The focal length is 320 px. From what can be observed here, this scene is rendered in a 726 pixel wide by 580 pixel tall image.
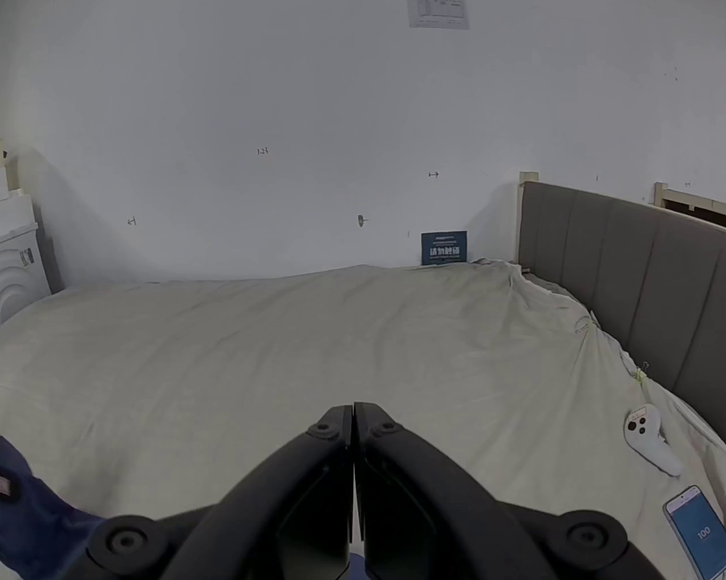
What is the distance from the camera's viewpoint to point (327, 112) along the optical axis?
3.317ft

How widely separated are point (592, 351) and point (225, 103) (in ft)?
4.363

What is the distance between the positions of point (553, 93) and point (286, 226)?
1.171 m

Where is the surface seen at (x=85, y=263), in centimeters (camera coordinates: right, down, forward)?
(-136.0, -10.5, 120.8)

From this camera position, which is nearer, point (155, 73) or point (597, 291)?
point (597, 291)

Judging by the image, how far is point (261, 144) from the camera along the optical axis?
3.434ft

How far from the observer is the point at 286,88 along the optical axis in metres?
0.972

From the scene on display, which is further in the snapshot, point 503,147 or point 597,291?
point 503,147

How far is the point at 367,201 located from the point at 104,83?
1286 millimetres

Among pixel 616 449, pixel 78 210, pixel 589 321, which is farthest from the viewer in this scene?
pixel 78 210

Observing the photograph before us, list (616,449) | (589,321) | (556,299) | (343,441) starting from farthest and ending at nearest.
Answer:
(556,299) > (589,321) > (616,449) > (343,441)

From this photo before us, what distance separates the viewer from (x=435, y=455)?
75mm

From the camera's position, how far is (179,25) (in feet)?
2.756

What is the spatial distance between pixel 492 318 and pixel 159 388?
2.452 ft

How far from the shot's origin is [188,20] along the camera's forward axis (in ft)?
2.735

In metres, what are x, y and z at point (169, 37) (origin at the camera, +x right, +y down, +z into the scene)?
(-0.767, -0.976, 0.857)

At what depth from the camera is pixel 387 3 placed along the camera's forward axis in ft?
2.782

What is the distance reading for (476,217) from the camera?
1.155 metres

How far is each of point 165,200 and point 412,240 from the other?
998 mm

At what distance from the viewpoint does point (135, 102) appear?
95.2 cm

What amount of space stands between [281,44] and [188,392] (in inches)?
44.36

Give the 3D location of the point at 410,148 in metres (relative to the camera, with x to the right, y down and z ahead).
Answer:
(0.168, -0.496, 1.061)

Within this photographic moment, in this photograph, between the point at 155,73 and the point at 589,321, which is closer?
the point at 589,321
